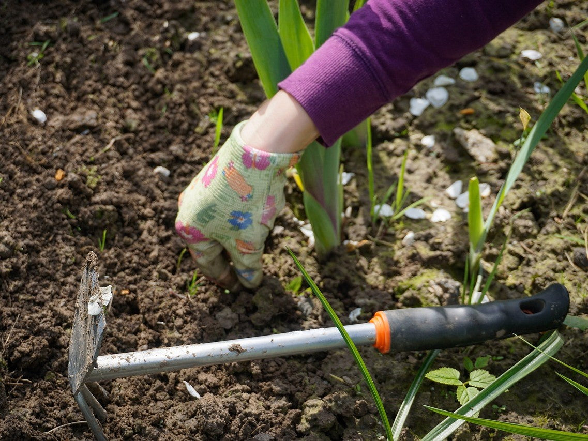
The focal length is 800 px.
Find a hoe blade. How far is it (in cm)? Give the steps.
Position in the image: (85, 329)
Endpoints: (74, 394), (92, 252)
Size in pixels = sqrt((92 - 74)**2 + (394 - 252)**2) = 143 px
Actual size ~ 9.5 cm
Depth = focal length * actual size / size in pixels = 800 * 9.5 / 143 = 53.1 cm
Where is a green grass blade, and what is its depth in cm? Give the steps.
Position in the image: (370, 167)
Endpoints: (368, 118), (372, 221)
Size in pixels = sqrt((372 - 368)**2 + (221 - 118)**2) = 103 px
Actual size ~ 8.5 cm
Depth = focal length * actual size / size in pixels = 800 * 8.5 / 103 = 66.0 cm
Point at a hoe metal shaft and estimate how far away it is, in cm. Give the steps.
Position in the image: (227, 351)
Endpoints: (91, 372), (373, 332)
Size in pixels = sqrt((373 - 91)**2 + (372 - 332)**2) = 285 px
Actual size ~ 19.5 cm
Depth = focal length * actual size / size in pixels = 800 * 19.5 / 285 = 54.7 cm
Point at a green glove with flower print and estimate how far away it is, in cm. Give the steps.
Position in the image: (232, 211)
Endpoints: (213, 280), (244, 121)
Size in pixels = sqrt((244 - 213)**2 + (280 - 121)**2) = 162 px
Actual size ~ 12.3 cm
Depth = focal length * actual size / size in pixels = 800 * 12.3 / 162 = 60.7 cm
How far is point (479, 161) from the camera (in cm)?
73.5
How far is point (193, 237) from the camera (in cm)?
61.9
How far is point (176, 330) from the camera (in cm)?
63.3
